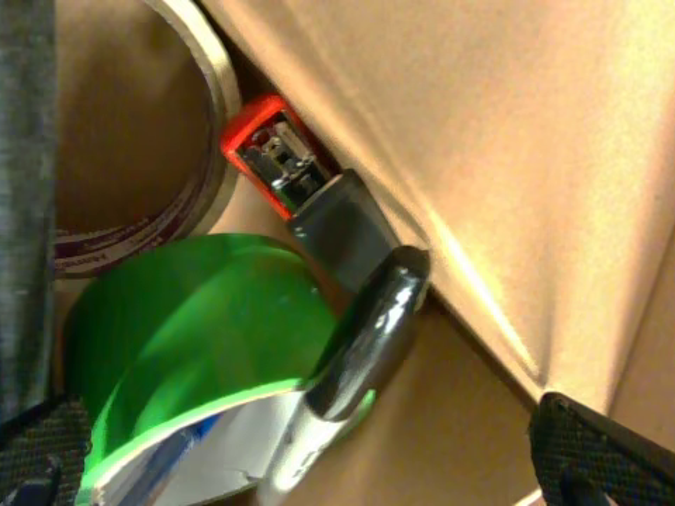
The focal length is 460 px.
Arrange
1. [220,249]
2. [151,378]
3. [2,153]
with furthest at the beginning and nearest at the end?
[220,249]
[151,378]
[2,153]

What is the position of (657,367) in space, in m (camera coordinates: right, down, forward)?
(0.093, 0.033, 0.136)

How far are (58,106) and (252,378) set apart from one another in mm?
93

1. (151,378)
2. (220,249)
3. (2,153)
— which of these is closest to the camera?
(2,153)

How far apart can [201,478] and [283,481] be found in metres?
0.037

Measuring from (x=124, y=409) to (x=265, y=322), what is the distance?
3.8cm

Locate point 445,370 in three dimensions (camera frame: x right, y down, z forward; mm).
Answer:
(37, 41, 160)

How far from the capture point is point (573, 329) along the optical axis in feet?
0.360

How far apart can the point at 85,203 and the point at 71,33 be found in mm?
48

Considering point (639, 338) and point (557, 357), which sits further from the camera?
point (639, 338)

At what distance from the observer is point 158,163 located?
14.0 cm

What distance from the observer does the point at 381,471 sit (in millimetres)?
152

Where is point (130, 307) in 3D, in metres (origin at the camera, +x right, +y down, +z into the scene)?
(-0.054, 0.014, 0.115)

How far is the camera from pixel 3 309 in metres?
0.069

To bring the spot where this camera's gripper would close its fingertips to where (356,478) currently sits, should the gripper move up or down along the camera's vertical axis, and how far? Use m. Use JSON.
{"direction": "down", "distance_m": 0.043}

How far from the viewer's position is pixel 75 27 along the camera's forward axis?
0.377 ft

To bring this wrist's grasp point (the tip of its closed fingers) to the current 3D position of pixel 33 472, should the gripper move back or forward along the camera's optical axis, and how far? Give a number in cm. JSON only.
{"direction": "back", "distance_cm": 2.0}

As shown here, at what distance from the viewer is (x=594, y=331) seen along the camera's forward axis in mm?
117

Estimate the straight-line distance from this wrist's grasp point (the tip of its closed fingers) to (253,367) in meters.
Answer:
0.019

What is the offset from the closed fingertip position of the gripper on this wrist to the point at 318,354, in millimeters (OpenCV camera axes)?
(1, -8, 20)

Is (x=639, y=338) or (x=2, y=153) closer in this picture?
(x=2, y=153)

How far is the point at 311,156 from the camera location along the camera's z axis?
0.337 feet

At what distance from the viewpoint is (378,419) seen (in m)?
0.163

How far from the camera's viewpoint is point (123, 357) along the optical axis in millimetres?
108

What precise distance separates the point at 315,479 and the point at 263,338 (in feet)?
0.259
